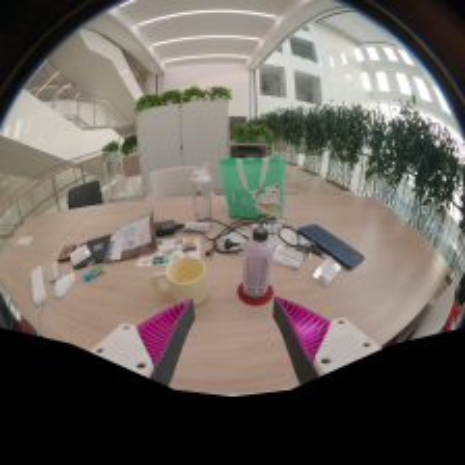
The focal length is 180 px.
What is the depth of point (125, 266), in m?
0.508
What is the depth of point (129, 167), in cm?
271.5
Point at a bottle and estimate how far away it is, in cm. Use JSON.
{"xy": [258, 252], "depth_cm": 36.3}
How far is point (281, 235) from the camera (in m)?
0.678
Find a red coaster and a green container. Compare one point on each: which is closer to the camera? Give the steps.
Red coaster: pixel (250, 302), depth ≈ 41.1 cm
Green container: pixel (254, 187), depth ≈ 72.1 cm
Comparison: 41.1 < 72.1
Answer: red coaster
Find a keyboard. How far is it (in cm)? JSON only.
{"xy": [337, 250], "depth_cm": 57.2}
